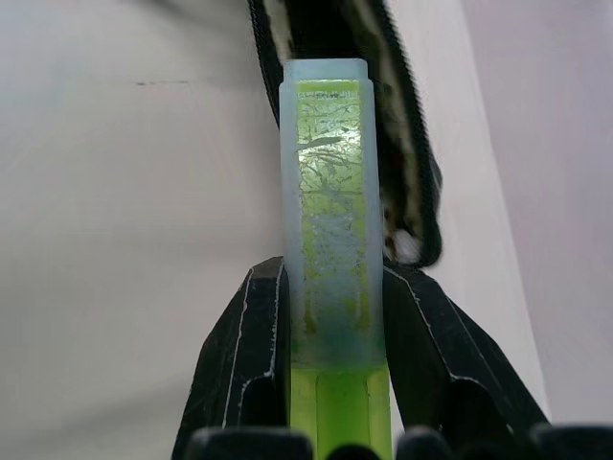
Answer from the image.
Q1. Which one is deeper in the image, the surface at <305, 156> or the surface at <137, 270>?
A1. The surface at <137, 270>

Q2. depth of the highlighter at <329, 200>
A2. 8.8 cm

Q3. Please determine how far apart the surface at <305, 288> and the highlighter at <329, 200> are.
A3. 2.1 cm

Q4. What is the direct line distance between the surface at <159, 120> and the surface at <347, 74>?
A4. 8.3 cm

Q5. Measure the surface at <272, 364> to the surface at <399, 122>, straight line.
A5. 8.7 cm

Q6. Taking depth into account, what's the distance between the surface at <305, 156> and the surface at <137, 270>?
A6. 7.8 cm

